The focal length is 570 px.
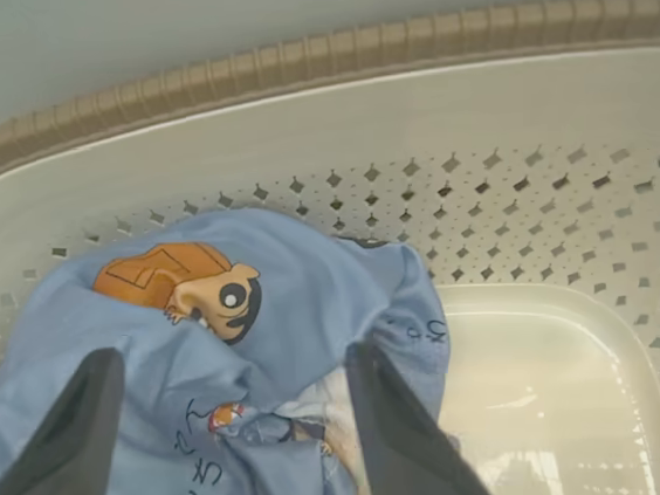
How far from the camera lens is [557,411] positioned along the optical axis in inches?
10.80

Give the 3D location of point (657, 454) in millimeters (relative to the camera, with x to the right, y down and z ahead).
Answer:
(145, 93, 275)

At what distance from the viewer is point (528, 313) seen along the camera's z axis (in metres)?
0.282

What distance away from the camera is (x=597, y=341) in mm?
282

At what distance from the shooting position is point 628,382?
0.281 metres

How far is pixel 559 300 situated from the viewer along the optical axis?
0.921 feet

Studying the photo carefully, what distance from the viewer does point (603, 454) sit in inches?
10.66

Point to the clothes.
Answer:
(294, 283)

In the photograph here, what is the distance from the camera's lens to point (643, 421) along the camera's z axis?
0.911 ft

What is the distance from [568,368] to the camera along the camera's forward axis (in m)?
0.280
